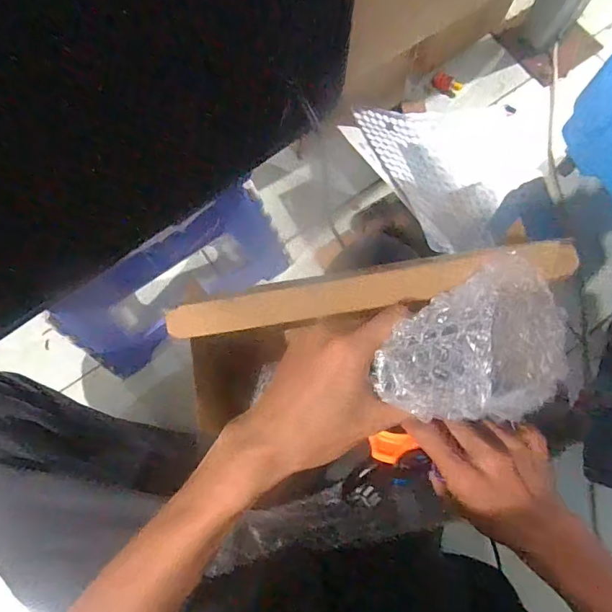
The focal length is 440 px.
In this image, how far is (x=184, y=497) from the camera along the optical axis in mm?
284

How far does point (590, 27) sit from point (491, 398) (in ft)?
2.979

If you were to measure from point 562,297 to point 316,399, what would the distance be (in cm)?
58.4

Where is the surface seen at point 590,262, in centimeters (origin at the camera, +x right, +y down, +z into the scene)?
(47.5, -7.2, 73.5)

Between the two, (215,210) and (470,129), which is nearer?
(215,210)

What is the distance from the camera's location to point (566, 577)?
310 millimetres

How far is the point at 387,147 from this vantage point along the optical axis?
667 mm

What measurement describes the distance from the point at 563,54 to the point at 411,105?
0.310 m

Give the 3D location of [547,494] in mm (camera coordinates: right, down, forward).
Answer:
(176, 138, 318)

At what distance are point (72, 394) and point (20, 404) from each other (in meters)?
0.200

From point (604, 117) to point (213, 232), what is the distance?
1.680 feet

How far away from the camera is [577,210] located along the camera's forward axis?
733 millimetres

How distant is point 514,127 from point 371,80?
0.281 m

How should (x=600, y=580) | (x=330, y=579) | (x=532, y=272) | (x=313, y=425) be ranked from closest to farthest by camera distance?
(x=532, y=272), (x=313, y=425), (x=600, y=580), (x=330, y=579)

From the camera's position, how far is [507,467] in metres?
0.298

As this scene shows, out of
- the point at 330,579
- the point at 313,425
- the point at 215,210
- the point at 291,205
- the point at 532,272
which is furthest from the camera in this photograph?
the point at 291,205

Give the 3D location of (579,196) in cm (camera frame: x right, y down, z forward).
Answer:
(45.3, -18.1, 72.9)

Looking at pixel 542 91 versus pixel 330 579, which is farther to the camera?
pixel 542 91

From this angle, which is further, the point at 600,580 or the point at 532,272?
the point at 600,580

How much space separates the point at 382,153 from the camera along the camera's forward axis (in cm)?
64.5

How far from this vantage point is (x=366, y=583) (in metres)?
0.414

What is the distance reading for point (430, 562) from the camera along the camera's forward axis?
1.501ft

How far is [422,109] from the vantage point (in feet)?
2.532
